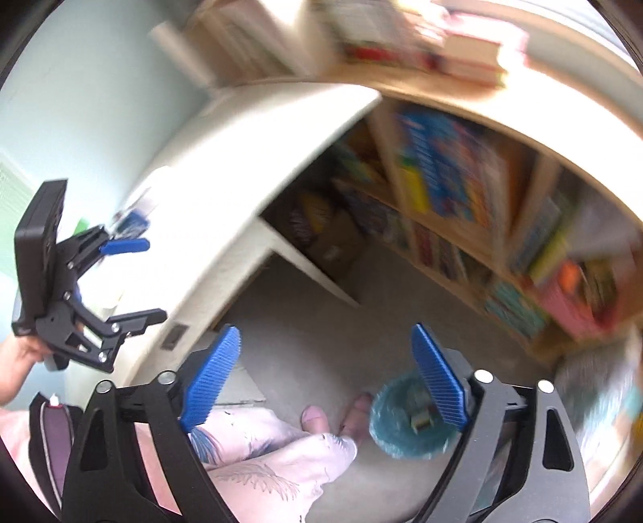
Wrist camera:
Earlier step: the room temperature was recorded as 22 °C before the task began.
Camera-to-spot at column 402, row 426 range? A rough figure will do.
62 centimetres.

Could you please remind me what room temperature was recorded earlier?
22 °C

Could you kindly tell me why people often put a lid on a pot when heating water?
A lid keeps the heat in, so the water boils faster.

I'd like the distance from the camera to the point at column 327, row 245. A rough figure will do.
85 centimetres.

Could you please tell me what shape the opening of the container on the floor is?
The opening of the container is round.

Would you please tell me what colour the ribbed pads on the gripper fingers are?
The ribbed pads are blue.

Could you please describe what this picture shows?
A wide-angle view looks down on a room with a white desk, wooden shelves full of books, a teal container on the grey floor, a person in pale pink clothing, and black gripper parts with blue pads.

